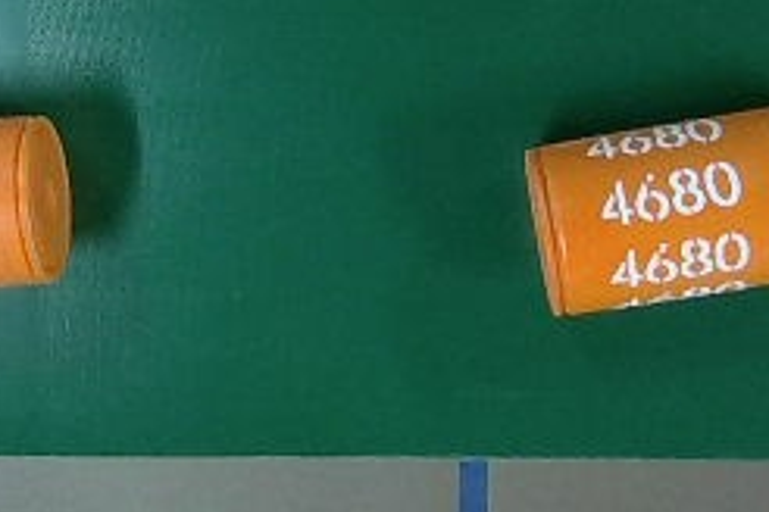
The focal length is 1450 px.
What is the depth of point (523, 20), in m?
0.400
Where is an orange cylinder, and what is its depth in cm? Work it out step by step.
Position in the image: (745, 201)
Edges: (685, 123), (713, 293)
Apparent size = sqrt((713 - 685)**2 + (293 - 123)**2) = 172 px
Real size ~ 4.5 cm
Depth = focal length * real size / apparent size = 1450 * 4.5 / 172 = 37.9 cm
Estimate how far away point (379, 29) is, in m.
0.402
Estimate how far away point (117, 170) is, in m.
0.413
